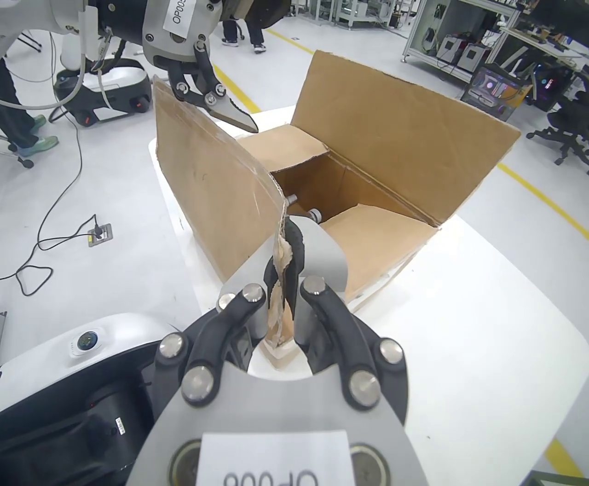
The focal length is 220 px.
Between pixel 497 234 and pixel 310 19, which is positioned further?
pixel 310 19

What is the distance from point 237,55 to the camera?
2.665 metres

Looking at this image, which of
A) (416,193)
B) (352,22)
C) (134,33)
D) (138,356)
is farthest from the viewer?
(352,22)

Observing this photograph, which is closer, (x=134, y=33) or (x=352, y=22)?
(x=134, y=33)

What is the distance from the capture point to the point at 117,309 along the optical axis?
90.2 centimetres

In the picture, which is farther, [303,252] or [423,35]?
[423,35]

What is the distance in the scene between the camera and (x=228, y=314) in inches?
2.97

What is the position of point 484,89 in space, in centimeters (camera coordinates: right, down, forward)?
(204.9, -149.0, 205.6)

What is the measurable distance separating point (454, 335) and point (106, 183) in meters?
1.750

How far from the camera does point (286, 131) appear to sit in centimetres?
38.1

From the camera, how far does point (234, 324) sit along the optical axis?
0.240ft

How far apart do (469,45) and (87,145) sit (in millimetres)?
3966

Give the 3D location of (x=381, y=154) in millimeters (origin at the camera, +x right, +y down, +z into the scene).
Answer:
(130, -109, 298)

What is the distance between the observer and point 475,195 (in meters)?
1.474

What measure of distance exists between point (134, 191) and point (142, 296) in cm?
68.4

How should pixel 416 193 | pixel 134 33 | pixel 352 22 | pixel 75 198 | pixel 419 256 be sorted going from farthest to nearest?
1. pixel 352 22
2. pixel 75 198
3. pixel 419 256
4. pixel 416 193
5. pixel 134 33

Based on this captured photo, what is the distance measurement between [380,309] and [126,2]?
474 mm

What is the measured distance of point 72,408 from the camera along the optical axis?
479mm

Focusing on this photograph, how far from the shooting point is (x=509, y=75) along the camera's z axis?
6.125ft

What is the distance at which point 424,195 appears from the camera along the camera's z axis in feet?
0.880

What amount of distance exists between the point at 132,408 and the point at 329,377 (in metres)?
0.769

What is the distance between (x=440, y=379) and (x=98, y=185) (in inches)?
69.61

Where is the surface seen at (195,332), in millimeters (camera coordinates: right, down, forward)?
(-30, 33, 74)
